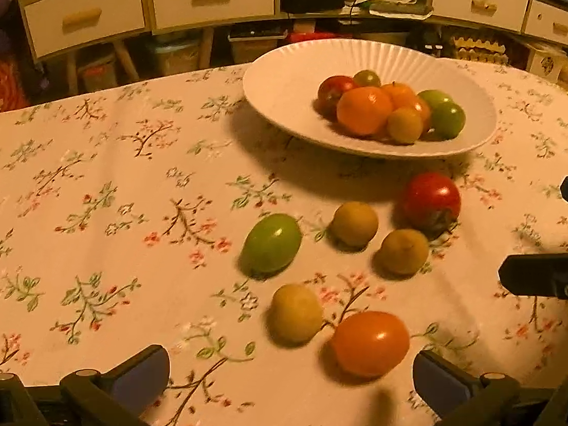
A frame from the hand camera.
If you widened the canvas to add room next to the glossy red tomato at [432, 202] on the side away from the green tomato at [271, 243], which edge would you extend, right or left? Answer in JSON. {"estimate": "right"}
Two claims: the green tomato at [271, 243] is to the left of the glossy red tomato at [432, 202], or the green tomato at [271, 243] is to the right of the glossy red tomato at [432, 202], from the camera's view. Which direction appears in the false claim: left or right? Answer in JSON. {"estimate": "right"}
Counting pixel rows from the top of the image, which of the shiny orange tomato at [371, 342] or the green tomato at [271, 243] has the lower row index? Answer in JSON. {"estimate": "the green tomato"}
